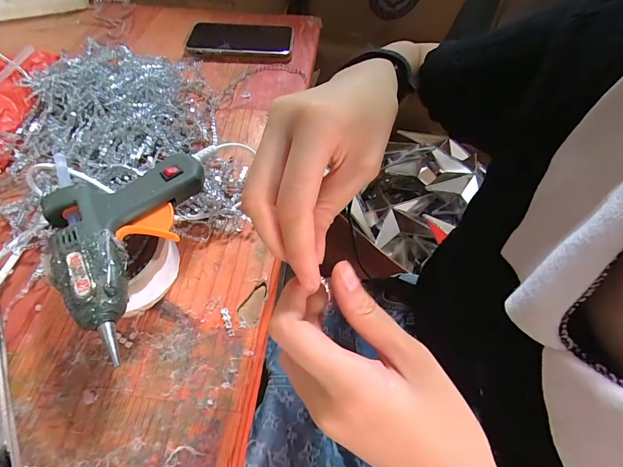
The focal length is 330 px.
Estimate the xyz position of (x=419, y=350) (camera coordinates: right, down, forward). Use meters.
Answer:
(0.051, 0.056, 0.167)

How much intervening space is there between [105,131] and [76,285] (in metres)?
0.210

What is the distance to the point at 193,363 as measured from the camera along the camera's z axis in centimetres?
23.5

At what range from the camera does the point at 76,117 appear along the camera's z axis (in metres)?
0.342

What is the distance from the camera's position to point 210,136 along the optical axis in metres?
0.350

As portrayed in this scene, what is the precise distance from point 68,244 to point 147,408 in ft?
0.393

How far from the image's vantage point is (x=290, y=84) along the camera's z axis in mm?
429

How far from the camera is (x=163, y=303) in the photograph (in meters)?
0.255

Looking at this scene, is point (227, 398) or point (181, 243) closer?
point (227, 398)

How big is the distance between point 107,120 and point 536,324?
39.9 cm

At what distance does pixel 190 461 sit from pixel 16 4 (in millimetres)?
730

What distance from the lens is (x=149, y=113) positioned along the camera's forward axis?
33.4 centimetres

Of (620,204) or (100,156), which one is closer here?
(620,204)

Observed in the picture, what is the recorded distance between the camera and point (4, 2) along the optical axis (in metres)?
0.486

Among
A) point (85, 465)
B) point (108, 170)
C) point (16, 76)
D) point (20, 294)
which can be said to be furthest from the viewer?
point (16, 76)

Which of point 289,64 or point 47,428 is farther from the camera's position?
point 289,64

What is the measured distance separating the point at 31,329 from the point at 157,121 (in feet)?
0.722

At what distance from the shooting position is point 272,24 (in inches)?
19.63

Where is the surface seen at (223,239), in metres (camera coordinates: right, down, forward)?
(-0.080, 0.005, 0.289)

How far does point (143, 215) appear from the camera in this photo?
228 millimetres

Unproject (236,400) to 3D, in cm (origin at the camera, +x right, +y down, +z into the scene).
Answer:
(-5.2, 11.2, 22.5)

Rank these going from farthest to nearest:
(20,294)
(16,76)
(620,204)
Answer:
(16,76)
(20,294)
(620,204)

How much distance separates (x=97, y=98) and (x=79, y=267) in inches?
9.59
